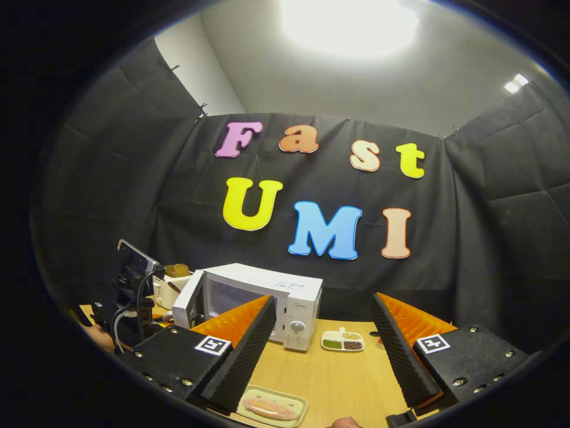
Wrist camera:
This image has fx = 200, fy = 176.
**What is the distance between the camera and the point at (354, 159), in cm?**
roughly 98.9 cm

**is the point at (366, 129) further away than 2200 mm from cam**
no

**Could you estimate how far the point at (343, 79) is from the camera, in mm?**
roughly 1708 mm

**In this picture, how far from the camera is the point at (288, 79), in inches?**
roughly 75.2 in

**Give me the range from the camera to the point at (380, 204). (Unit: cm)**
roughly 89.9 cm

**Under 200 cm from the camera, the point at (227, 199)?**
yes

